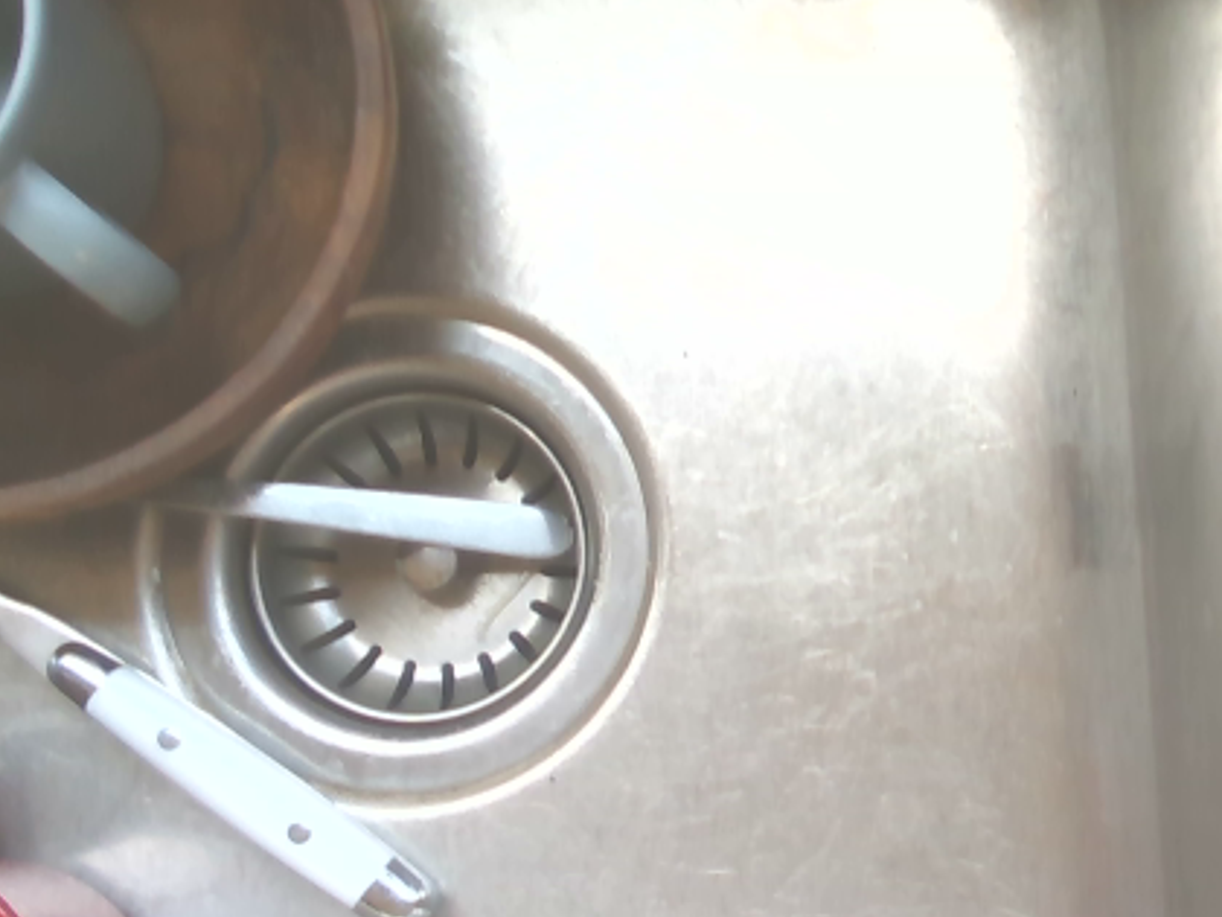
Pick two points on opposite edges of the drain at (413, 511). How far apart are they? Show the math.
True size: about 7.2 cm
Edges: (400, 397), (438, 721)
Apparent size = sqrt((438 - 400)^2 + (721 - 397)^2) = 326 px
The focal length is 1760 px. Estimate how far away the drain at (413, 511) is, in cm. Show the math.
Depth = focal length * true size / apparent size = 1760 * 7.2 / 326 = 38.9 cm
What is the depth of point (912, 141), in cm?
39.6
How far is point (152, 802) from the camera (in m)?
0.385
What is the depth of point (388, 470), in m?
0.395
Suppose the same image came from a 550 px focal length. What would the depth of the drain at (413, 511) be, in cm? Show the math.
Depth = focal length * true size / apparent size = 550 * 7.2 / 326 = 12.1 cm
